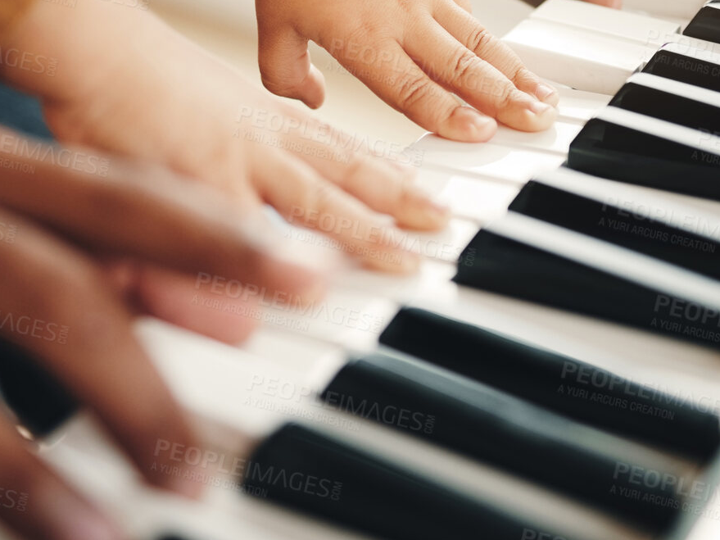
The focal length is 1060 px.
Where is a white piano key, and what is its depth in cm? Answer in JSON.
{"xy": [605, 19], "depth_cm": 34.7}
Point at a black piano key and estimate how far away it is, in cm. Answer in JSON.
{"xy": [509, 436], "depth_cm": 19.2}
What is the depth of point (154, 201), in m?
0.18
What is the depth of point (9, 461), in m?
0.17
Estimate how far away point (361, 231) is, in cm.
22.7
